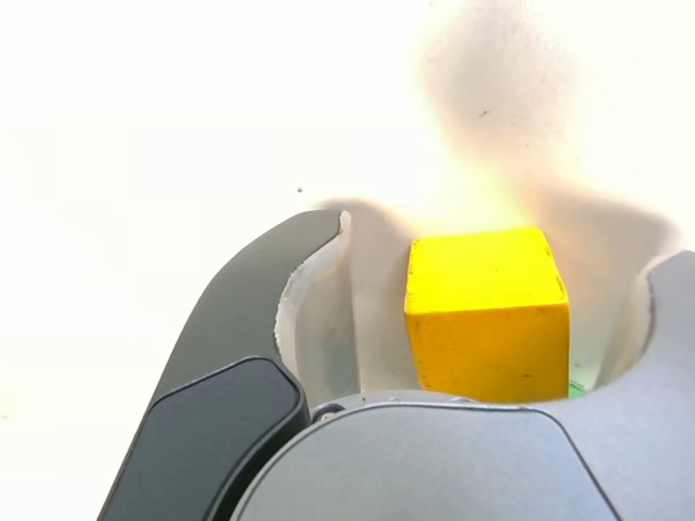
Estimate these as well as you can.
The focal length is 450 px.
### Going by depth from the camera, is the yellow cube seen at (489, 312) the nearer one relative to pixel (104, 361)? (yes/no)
yes

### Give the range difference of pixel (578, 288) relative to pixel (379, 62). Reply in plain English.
The depth of pixel (578, 288) exceeds that of pixel (379, 62) by 23 millimeters.

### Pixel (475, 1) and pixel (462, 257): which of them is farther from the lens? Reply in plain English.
Out of pixel (475, 1) and pixel (462, 257), the one further from the camera is pixel (462, 257).

